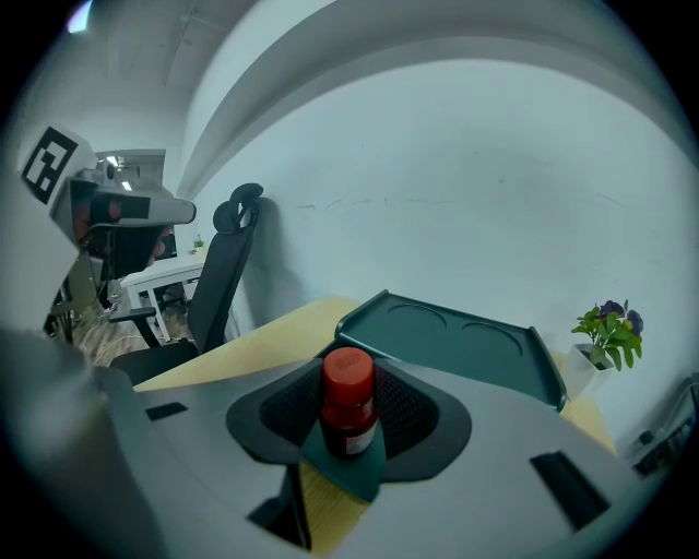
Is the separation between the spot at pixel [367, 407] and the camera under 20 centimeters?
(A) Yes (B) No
(A)
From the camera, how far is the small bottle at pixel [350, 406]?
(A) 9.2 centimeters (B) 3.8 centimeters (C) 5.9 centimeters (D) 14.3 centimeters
(A)
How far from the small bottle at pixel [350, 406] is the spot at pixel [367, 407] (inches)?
0.5 inches
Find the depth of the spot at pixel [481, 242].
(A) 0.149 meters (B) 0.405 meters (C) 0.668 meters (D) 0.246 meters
(D)
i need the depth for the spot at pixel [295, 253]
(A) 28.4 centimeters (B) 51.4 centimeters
(B)
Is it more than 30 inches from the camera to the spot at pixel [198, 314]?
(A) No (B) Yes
(A)
